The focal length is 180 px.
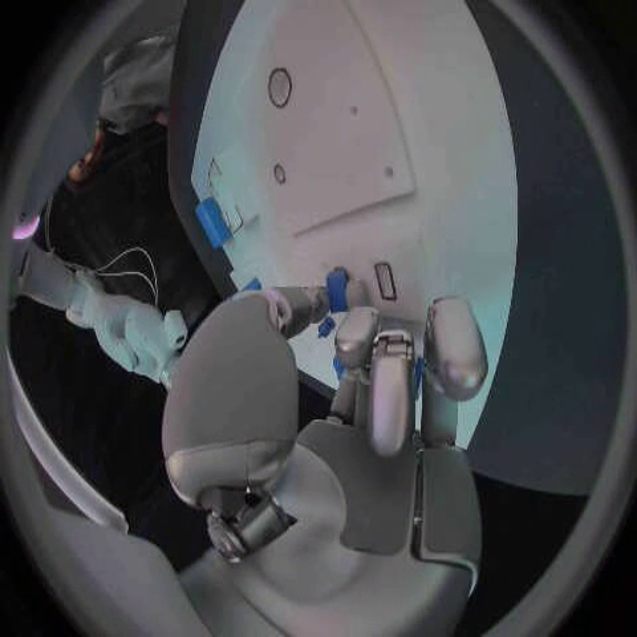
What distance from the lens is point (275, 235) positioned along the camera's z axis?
0.17 metres

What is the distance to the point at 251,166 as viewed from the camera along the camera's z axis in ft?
0.43

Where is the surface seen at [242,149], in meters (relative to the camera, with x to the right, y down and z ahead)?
(-0.072, -0.123, 0.127)

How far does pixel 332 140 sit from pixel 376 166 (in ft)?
0.09

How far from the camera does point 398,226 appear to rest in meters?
0.09

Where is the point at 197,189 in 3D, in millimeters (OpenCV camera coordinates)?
(-218, -182, 241)

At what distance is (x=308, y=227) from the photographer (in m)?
0.13

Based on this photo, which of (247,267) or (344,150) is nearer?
(344,150)

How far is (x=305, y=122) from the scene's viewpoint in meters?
0.08

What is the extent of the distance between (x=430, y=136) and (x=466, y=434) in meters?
0.23

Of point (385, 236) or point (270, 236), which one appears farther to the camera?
point (270, 236)

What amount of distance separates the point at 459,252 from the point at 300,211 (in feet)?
0.36

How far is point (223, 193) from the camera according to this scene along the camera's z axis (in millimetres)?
168

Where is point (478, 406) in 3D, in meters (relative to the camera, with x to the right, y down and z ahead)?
(0.143, 0.064, 0.121)

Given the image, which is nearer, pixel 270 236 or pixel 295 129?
pixel 295 129

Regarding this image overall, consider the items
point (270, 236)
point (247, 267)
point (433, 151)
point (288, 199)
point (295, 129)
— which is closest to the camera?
point (433, 151)

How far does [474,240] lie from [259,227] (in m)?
0.20

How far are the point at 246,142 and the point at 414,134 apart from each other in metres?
0.13

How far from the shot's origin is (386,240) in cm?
10.2

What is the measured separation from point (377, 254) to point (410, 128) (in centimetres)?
6.3

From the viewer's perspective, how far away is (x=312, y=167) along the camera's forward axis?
10.0 cm

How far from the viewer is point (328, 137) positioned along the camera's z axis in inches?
3.22

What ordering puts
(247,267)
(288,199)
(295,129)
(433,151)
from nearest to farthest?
(433,151)
(295,129)
(288,199)
(247,267)
